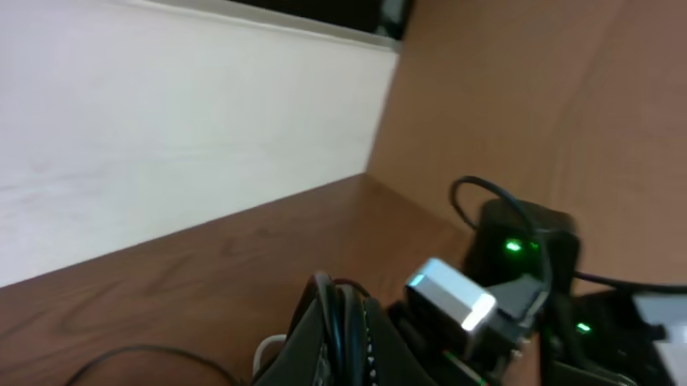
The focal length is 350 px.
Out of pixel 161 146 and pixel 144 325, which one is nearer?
pixel 144 325

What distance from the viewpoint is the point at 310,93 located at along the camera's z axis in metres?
0.72

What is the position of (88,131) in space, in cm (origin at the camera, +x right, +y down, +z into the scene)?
(-32.2, -7.8, 43.2)

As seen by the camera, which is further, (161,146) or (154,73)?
(161,146)

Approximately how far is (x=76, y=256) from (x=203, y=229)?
192 mm

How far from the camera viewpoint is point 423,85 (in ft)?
2.93

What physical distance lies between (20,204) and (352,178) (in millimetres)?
740

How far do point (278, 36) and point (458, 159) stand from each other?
1.728ft

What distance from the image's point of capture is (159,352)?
0.42 m

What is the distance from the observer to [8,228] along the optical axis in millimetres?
411

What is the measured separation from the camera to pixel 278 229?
702mm

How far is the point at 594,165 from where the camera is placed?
71.5 cm

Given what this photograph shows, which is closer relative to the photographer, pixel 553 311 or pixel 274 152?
pixel 553 311

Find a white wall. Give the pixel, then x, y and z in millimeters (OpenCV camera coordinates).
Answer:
(161,129), at (-268, -94, 504)

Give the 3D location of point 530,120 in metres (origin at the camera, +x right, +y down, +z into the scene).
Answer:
(0.408, -0.161, 0.766)

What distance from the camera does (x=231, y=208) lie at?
2.280 feet

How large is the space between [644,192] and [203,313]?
0.82 m

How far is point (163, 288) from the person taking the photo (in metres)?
0.50
